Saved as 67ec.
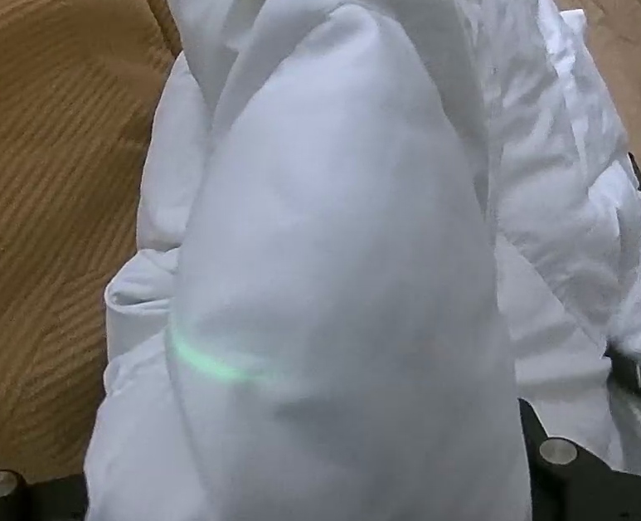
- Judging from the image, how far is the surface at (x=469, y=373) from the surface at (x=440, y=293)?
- Around 0.014m
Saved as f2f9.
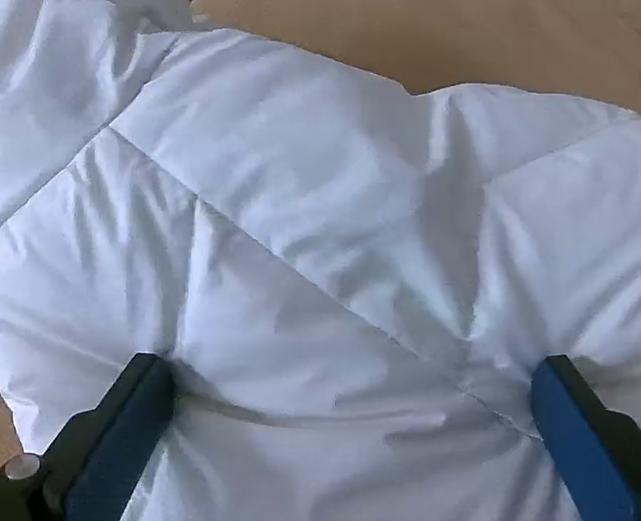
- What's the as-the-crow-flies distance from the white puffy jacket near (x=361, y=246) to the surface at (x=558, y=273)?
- Around 0.047m
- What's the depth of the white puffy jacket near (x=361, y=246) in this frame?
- Around 0.107m
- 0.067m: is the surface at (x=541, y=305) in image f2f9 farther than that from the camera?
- Yes
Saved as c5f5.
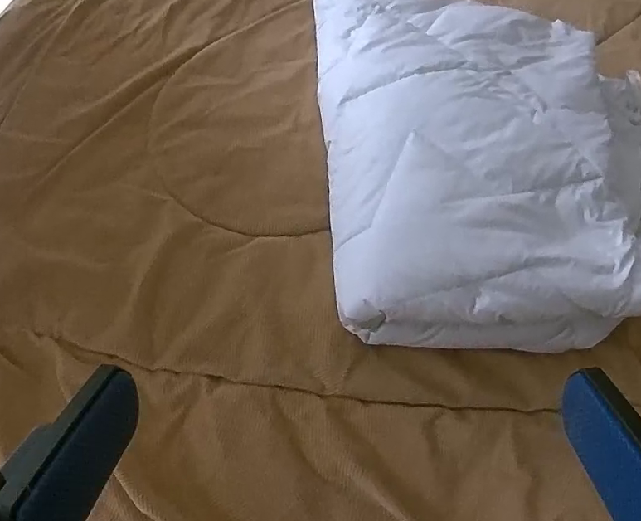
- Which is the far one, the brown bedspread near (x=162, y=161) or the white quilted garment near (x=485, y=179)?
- The brown bedspread
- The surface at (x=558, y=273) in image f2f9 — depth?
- Around 0.109m
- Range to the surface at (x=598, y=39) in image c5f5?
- Around 0.524m
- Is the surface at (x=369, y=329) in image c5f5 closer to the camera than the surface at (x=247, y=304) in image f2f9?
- No
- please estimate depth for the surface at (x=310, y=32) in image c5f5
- Around 0.527m
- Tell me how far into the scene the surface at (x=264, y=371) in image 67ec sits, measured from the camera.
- Around 0.064m
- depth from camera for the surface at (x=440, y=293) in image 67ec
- Around 0.074m
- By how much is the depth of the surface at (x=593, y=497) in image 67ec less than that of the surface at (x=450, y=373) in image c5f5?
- 0.305m
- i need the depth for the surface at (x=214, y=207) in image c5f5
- Around 0.435m
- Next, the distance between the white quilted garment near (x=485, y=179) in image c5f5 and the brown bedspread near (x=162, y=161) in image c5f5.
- Around 0.290m
